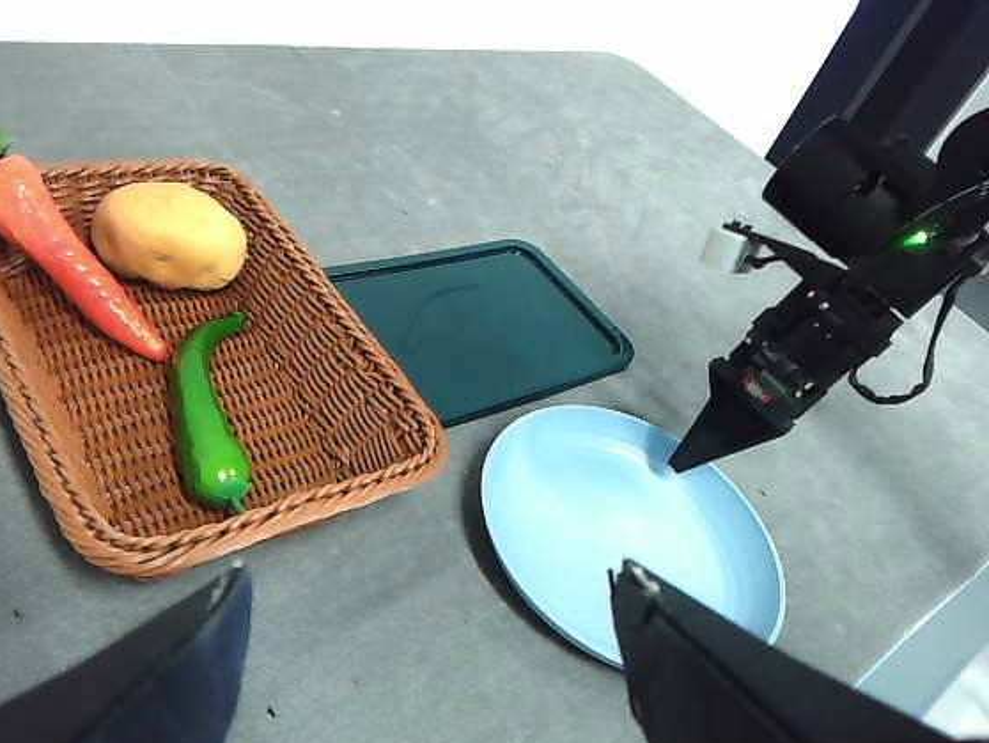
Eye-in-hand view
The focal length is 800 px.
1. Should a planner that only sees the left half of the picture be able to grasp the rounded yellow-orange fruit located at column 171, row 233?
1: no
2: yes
2
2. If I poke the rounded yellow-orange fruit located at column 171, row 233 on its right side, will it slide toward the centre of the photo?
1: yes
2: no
2
